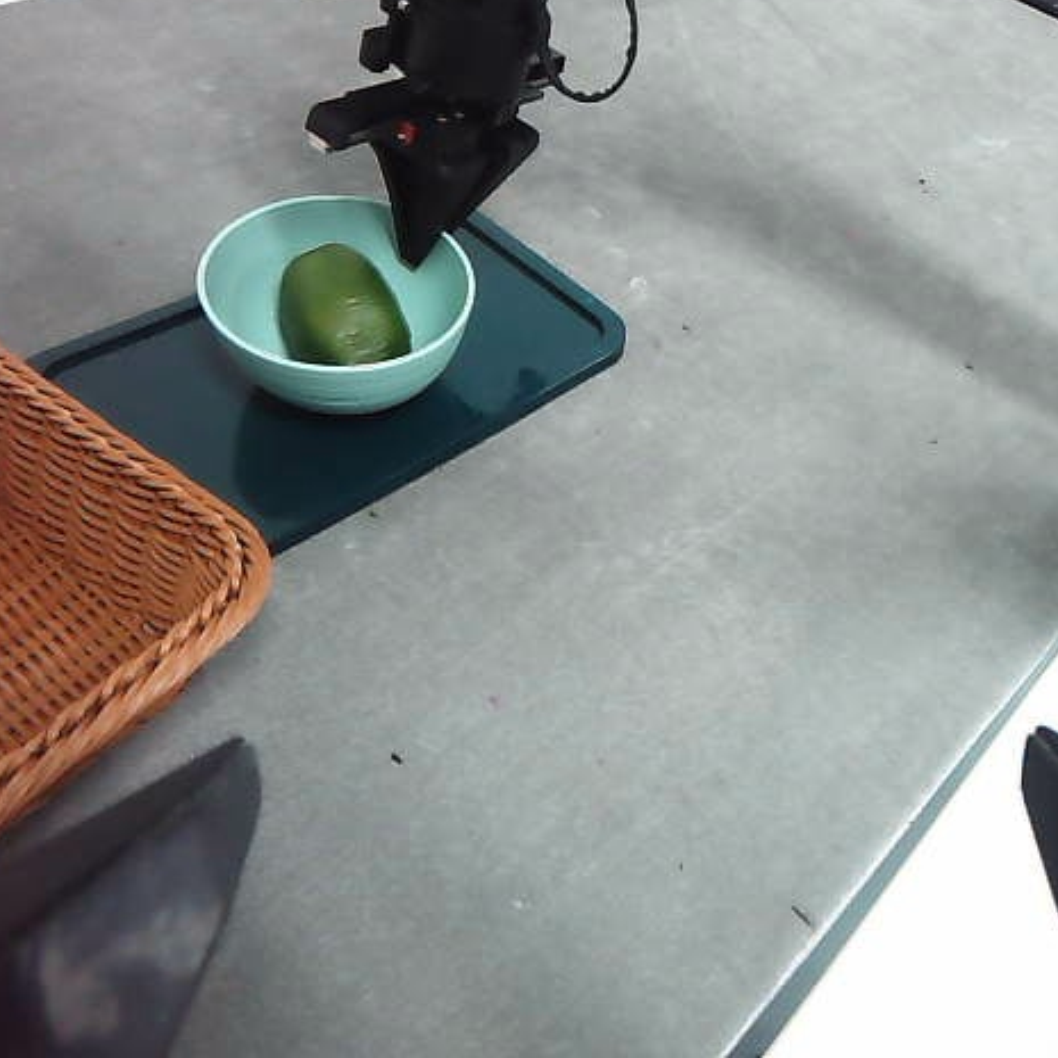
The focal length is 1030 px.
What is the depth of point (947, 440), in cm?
54.8
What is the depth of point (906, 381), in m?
0.576
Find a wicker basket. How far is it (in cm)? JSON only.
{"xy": [35, 558], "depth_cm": 42.4}
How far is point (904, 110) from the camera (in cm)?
79.2
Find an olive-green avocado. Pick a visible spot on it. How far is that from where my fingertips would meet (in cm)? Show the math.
Where the fingertips would meet: at (653, 761), depth ≈ 12.3 cm
Olive-green avocado: at (342, 303), depth ≈ 48.6 cm
Forward = object depth - fingertip depth = 48.6 - 12.3 = 36.3 cm
Right of the fingertips ≈ -14.3 cm
Down from the fingertips ≈ -12.8 cm
Straight-line distance = √(forward² + right² + down²) = √(36.3² + (-14.3)² + (-12.8)²) = 41.1 cm
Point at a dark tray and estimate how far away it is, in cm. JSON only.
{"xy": [515, 353], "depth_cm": 54.6}
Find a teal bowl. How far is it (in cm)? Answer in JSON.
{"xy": [387, 376], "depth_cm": 46.5}
